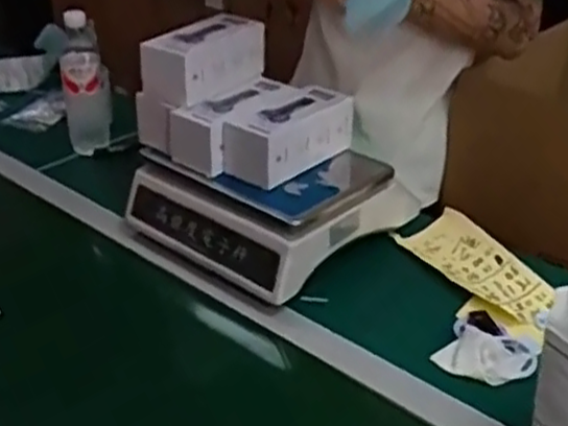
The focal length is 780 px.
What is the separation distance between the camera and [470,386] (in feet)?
2.63

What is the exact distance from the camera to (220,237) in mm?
914

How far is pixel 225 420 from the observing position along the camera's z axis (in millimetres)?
960

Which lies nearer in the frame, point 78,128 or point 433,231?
point 433,231

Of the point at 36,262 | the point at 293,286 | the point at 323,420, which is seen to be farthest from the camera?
the point at 36,262

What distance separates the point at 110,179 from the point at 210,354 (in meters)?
0.41

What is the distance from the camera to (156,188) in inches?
37.88

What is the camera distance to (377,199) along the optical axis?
0.95 m

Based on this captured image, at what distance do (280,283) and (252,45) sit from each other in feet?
1.03

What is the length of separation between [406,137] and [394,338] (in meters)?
0.28

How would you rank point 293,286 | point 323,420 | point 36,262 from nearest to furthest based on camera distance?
point 293,286 < point 323,420 < point 36,262

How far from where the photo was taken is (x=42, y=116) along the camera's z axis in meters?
1.36

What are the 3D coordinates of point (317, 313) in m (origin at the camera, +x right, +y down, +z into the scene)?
(0.041, 0.122, 0.940)

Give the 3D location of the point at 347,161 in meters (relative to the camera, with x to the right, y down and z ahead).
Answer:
(0.082, -0.067, 1.009)

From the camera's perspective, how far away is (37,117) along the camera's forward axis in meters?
1.35

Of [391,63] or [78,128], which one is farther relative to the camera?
[78,128]

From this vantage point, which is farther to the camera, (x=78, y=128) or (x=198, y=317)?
(x=78, y=128)

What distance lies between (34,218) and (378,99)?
563 mm

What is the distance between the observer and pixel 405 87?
104.3 centimetres

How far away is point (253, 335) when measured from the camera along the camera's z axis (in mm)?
986

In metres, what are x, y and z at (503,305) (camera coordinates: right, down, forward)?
(0.255, 0.107, 0.907)

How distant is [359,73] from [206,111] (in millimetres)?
218

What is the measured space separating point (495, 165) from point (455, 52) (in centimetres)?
20.3
